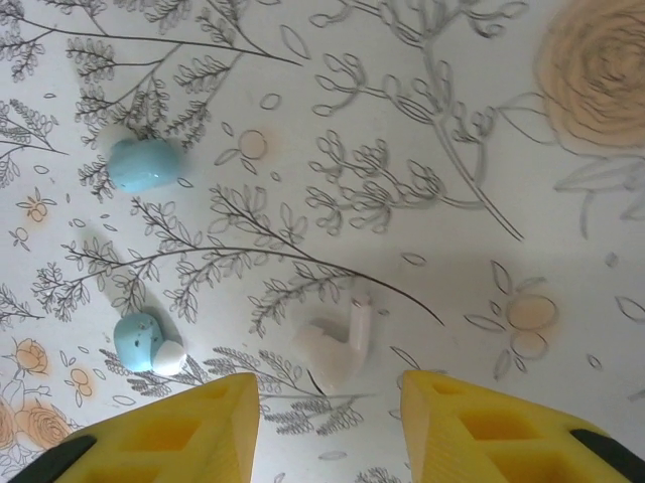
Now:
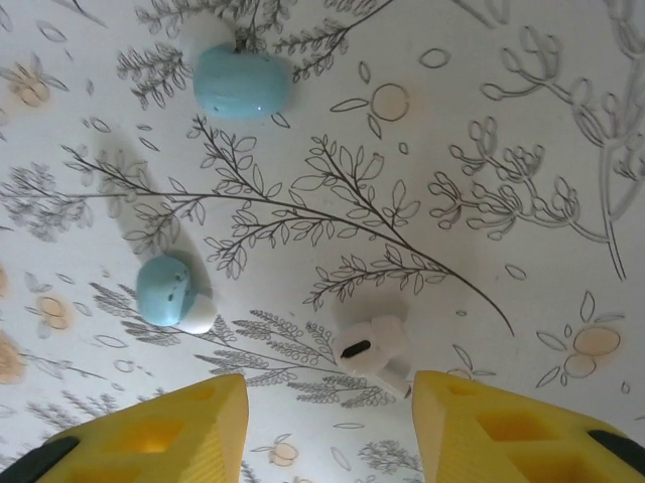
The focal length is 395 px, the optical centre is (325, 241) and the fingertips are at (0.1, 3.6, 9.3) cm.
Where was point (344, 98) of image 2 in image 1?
[220, 152]
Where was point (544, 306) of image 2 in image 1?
[458, 287]
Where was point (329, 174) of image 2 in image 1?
[230, 214]
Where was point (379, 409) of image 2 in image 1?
[352, 431]
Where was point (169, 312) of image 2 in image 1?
[141, 357]
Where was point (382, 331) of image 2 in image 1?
[323, 345]
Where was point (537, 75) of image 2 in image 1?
[351, 86]
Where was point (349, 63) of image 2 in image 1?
[215, 126]
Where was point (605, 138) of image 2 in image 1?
[431, 115]
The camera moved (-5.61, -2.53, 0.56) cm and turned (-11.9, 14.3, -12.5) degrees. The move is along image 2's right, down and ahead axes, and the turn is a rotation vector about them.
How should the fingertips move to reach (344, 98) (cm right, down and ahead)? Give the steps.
Match in image 1: (220, 152)
Lens distortion: small
With the camera's turn undone = (220, 152) rotated by (11.9, -14.3, 12.5) degrees = (128, 8)
Parallax in x = 128 - 344 = -216 px
Pixels from centre = 128 - 325 = -197 px
Depth = (focal length × move right - pixels from centre × move ahead) / parallax = (395 × (-5.61) - (-197) × 0.56) / (-216) = (-2215.95 - (-110.32)) / (-216) = -2105.63 / (-216) = 9.7 cm
Right of the camera = (x - centre x) × depth / focal length = (344 - 325) × 9.7 / 395 = 0.5 cm
Down from the camera = (y - centre y) × depth / focal length = (98 - 241) × 9.7 / 395 = -3.5 cm
From the fingertips = (right, down, depth) - fingertips = (0.5, -3.5, 9.7) - (0.1, 3.6, 9.3) = (0.4, -7.1, 0.4) cm
Between the fingers? no
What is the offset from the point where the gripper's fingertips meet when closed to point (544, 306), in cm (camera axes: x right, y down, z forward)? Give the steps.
Match in image 1: (458, 287)
Lens distortion: small
With the camera's turn undone = (458, 287) rotated by (11.9, -14.3, 12.5) degrees = (351, 220)
Parallax in x = 351 - 544 = -193 px
Pixels from centre = 351 - 325 = 26 px
Depth = (focal length × move right - pixels from centre × move ahead) / parallax = (395 × (-5.61) - 26 × 0.56) / (-193) = (-2215.95 - 14.56) / (-193) = -2230.51 / (-193) = 11.6 cm
Right of the camera = (x - centre x) × depth / focal length = (544 - 325) × 11.6 / 395 = 6.4 cm
Down from the camera = (y - centre y) × depth / focal length = (306 - 241) × 11.6 / 395 = 1.9 cm
From the fingertips = (right, down, depth) - fingertips = (6.4, 1.9, 11.6) - (0.1, 3.6, 9.3) = (6.3, -1.7, 2.3) cm
Between the fingers? no
